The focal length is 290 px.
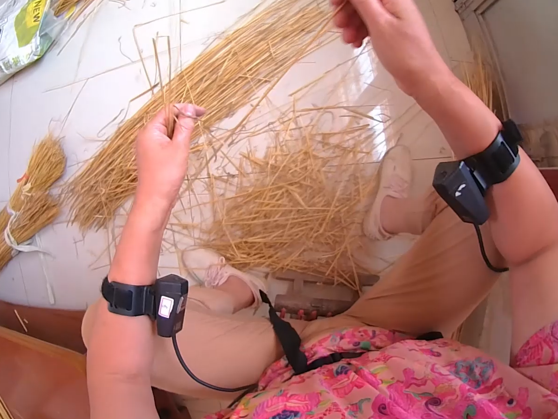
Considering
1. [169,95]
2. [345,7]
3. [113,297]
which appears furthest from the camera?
[169,95]

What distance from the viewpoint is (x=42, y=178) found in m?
0.65

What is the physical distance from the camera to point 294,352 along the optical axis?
1.227 ft

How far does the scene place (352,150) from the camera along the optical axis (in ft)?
2.28

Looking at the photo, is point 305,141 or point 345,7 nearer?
point 345,7

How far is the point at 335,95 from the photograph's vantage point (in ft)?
2.22

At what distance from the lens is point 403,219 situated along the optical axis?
0.52 m

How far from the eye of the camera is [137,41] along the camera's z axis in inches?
26.48

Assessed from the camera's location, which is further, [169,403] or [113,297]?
[169,403]

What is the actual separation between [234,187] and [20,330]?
0.97 m

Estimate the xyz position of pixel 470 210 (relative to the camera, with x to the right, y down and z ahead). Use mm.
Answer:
(179, 5, 223)

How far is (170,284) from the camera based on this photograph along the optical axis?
279 millimetres

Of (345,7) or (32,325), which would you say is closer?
(345,7)

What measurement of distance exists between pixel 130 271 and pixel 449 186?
319mm

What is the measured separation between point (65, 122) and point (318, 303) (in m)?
0.91

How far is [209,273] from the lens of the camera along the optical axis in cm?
67.1

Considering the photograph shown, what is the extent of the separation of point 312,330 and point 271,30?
0.70 meters

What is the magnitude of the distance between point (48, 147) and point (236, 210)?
2.029ft

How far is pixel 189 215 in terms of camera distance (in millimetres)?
716

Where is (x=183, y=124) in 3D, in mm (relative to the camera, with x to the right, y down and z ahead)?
(-102, -92, 289)

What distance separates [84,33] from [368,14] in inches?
38.46

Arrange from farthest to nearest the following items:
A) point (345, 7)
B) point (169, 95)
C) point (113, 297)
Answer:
1. point (169, 95)
2. point (113, 297)
3. point (345, 7)

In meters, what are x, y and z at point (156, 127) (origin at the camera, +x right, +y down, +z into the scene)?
(-0.132, -0.088, 0.281)
